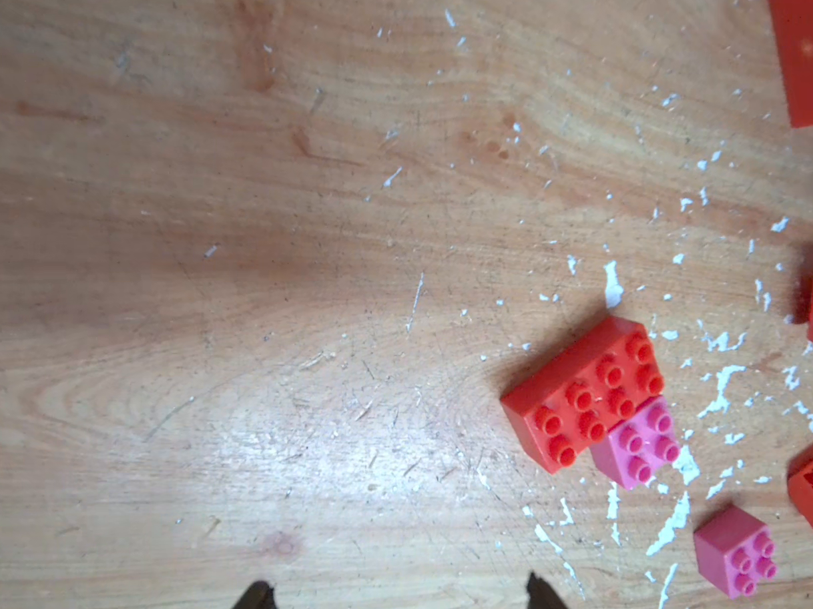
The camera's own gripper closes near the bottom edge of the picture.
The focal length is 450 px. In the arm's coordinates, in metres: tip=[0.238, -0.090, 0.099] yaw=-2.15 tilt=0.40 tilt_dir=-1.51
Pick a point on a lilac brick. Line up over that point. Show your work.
Lilac brick: at (637, 448)
Spot straight below the gripper: (323, 437)
Error right in the image ≈ 0.130 m
Error up in the image ≈ -0.014 m
Image right, in the arm's axes = (cos(yaw), sin(yaw)) = (cos(-2.15), sin(-2.15)) = (-0.547, -0.837)
Image up, in the arm's axes = (-sin(yaw), cos(yaw)) = (0.837, -0.547)
Move = error right * image right + error up * image up = 0.130 * (-0.547, -0.837) + (-0.014) * (0.837, -0.547) = (-0.083, -0.101) m
New position = tip + move = (0.238, -0.090) + (-0.083, -0.101) = (0.155, -0.191) m
Distance to move = sqrt((-0.083)^2 + (-0.101)^2) = 0.131 m
Already lined up (within 0.02 m)? 0.131 >= 0.02, so no
